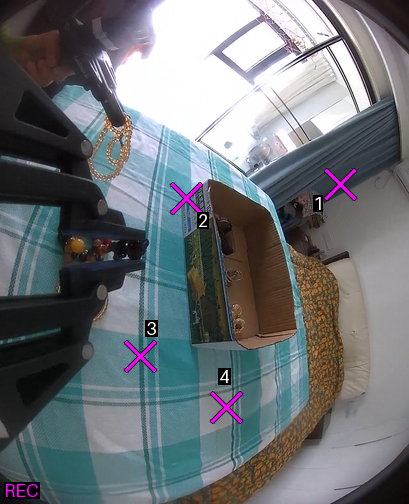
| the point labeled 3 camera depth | 21.5 cm |
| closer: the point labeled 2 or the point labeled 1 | The point labeled 2 |
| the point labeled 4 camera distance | 25.1 cm |
